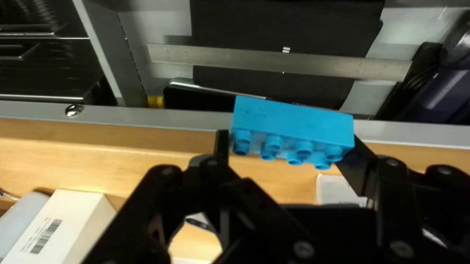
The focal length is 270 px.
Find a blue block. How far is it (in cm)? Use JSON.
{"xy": [301, 134], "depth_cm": 13.9}
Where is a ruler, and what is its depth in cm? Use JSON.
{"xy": [335, 66], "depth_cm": 30.1}
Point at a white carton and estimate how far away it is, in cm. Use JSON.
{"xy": [57, 239], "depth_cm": 31.9}
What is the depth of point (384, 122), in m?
0.31
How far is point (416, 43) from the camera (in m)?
0.30
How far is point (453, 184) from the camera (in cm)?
10.6
